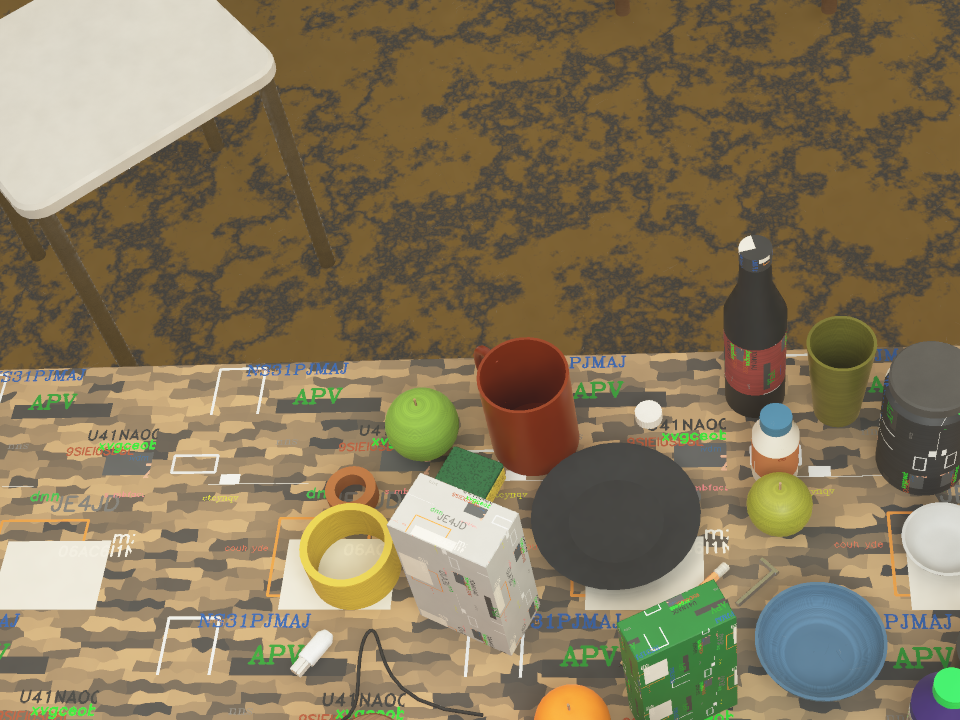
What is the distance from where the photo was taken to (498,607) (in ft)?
4.45

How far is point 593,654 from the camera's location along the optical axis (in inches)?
56.10

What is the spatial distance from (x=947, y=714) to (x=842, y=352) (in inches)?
15.77

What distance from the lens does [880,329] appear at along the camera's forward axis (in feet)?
7.88

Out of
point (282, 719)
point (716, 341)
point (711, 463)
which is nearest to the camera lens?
point (282, 719)

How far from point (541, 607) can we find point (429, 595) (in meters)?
0.11

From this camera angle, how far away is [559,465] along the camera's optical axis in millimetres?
1531

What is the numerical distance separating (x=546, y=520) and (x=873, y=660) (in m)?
0.33

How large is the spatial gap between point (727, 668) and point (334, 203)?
1.59m

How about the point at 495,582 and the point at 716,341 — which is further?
the point at 716,341

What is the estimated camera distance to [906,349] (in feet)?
4.59

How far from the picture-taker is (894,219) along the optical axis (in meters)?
2.53

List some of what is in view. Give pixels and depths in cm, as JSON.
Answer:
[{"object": "plug", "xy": [312, 652], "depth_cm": 145.3}, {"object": "bottle", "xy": [775, 442], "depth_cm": 144.2}]

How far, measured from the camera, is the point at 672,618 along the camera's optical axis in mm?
1245

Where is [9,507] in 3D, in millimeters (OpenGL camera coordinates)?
(-494, -155, -1616)

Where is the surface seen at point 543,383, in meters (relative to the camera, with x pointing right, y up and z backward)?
(0.064, -0.024, -1.563)

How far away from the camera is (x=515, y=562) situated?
135.8 cm
